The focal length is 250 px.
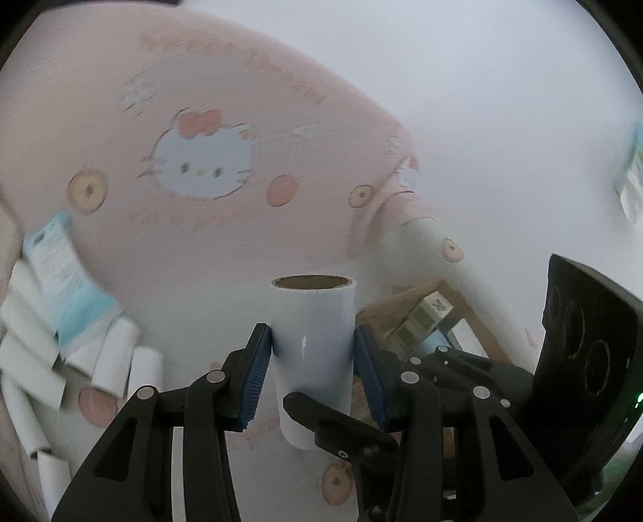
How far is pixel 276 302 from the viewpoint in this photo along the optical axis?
0.373 feet

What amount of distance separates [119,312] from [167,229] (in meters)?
0.164

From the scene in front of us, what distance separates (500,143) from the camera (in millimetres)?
449

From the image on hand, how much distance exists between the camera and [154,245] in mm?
338

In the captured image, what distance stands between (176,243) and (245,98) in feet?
0.867

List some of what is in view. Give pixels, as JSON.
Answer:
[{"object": "light blue packet", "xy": [68, 281]}, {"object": "pink cartoon-cat cloth", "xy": [121, 100]}]

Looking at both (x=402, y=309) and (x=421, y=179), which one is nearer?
(x=402, y=309)

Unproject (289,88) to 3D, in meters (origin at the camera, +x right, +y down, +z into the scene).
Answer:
(-0.047, -0.307, 0.347)

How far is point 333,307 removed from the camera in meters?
0.108

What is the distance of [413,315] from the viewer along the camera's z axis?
1.307 feet

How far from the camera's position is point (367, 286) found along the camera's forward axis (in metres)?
0.600

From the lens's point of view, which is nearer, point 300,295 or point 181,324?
point 300,295

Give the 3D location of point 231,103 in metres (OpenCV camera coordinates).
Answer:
(-0.134, -0.255, 0.309)

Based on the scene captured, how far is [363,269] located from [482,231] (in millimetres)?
336

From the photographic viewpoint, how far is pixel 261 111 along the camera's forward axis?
0.347 metres

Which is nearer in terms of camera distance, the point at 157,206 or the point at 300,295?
the point at 300,295

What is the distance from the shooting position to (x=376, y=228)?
0.579m

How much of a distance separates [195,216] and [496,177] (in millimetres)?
693
